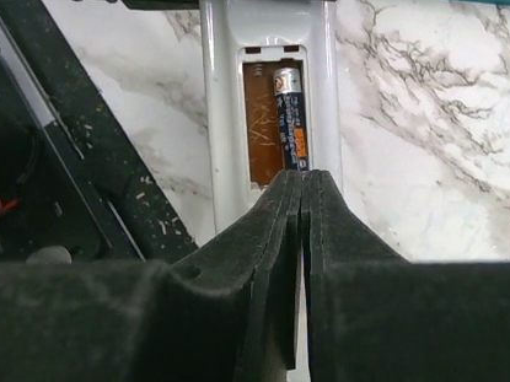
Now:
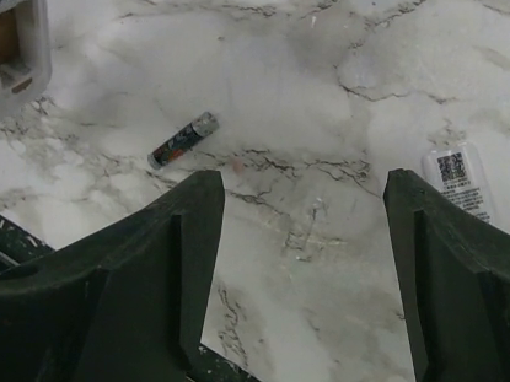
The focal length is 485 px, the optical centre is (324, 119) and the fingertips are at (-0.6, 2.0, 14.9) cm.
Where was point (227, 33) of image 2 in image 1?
[445, 182]
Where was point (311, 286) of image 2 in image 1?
out of view
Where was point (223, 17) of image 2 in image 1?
[446, 169]
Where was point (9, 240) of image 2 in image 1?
[138, 212]
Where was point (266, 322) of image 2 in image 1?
out of view
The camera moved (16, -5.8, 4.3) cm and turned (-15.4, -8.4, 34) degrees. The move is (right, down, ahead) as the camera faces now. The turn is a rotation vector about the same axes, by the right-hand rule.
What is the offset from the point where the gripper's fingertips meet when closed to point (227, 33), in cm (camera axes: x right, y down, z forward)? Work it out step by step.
In image 1: (445, 182)
Lens distortion: small
Without the rotation = (445, 182) rotated by (15.4, 8.4, -34) degrees = (500, -48)
Disparity in x = 500 − 227 = 273 px
Pixels from centre = 500 − 324 = 176 px
Depth = (focal length × move right − pixels from centre × move ahead) ÷ disparity = (485 × 16 − 176 × 4.3) ÷ 273 = (7760 − 756.8) ÷ 273 = 7003.2 ÷ 273 = 25.7 cm
Right of the camera = (x − centre x) × depth ÷ focal length = (227 − 324) × 25.7 ÷ 485 = -5.1 cm
Down from the camera = (y − centre y) × depth ÷ focal length = (33 − 119) × 25.7 ÷ 485 = -4.6 cm
From the fingertips = (right, down, depth) − fingertips = (-5.1, -4.6, 25.7) − (-0.6, 2.0, 14.9) = (-4.5, -6.6, 10.8) cm
If I closed now, would that point be between the fingertips? no
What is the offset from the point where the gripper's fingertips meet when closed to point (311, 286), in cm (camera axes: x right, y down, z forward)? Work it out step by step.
In image 1: out of view, so can't triangulate
Estimated depth ≈ 22.8 cm
Right of the camera = (x − centre x) × depth ÷ focal length = (311 − 324) × 22.8 ÷ 485 = -0.6 cm
Down from the camera = (y − centre y) × depth ÷ focal length = (286 − 119) × 22.8 ÷ 485 = 7.9 cm
From the fingertips = (right, down, depth) − fingertips = (-0.6, 7.9, 22.8) − (-0.6, 2.0, 14.9) = (0.0, 5.9, 7.9) cm
If I closed now, would that point be between the fingertips? no
